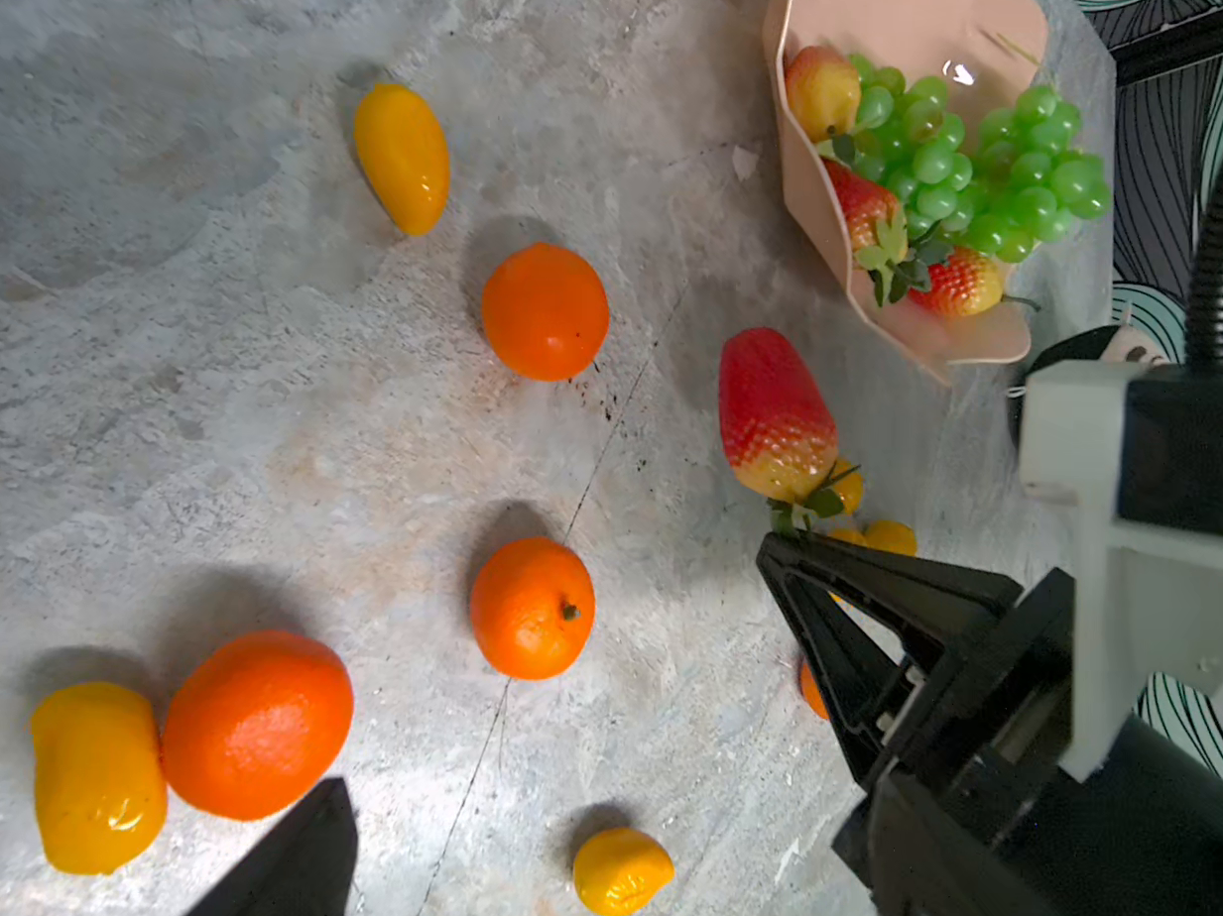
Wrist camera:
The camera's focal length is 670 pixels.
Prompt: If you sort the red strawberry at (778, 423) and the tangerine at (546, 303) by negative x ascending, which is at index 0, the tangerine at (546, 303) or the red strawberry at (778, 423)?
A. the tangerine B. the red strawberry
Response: B. the red strawberry

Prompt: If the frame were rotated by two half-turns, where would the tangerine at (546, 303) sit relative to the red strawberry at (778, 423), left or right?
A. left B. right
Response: A. left

